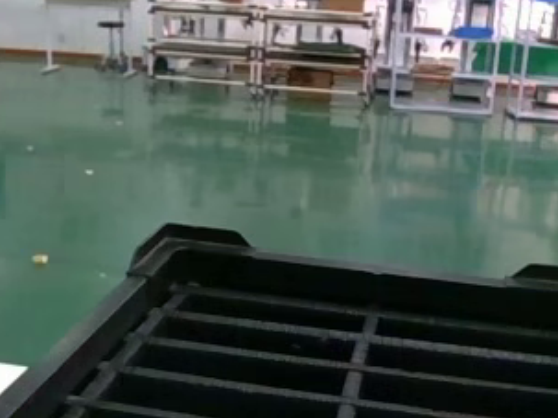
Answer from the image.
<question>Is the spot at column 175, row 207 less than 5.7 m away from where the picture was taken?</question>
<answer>yes</answer>
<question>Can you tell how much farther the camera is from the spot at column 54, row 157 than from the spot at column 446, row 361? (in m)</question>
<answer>3.596 m</answer>
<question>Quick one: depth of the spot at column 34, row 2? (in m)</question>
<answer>6.791 m</answer>
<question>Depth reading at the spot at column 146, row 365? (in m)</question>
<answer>0.457 m</answer>
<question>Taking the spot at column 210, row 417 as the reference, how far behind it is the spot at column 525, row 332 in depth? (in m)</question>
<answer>0.086 m</answer>
